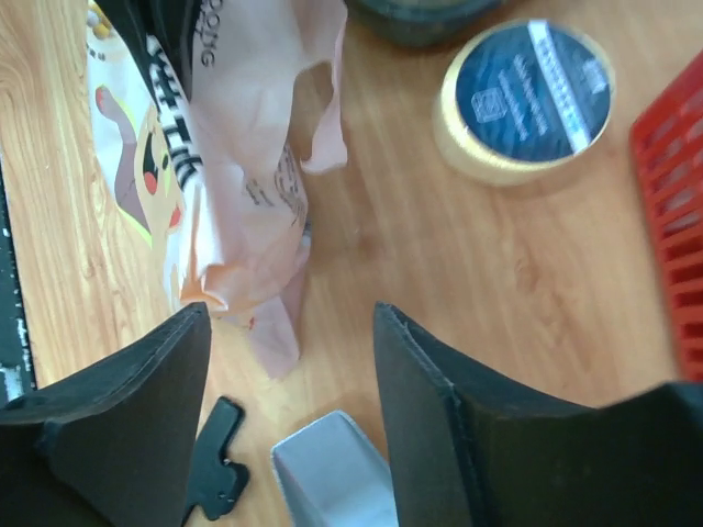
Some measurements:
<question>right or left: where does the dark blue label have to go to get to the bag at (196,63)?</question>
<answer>Left.</answer>
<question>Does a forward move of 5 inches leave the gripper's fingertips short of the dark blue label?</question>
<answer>Yes.</answer>
